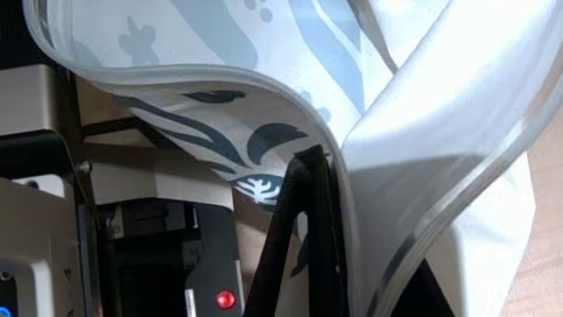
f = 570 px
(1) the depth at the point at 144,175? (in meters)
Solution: 0.852 m
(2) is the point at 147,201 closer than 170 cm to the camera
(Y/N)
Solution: Y
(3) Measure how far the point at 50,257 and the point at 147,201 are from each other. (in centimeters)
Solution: 48.1 cm
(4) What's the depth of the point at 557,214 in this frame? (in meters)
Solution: 0.281 m
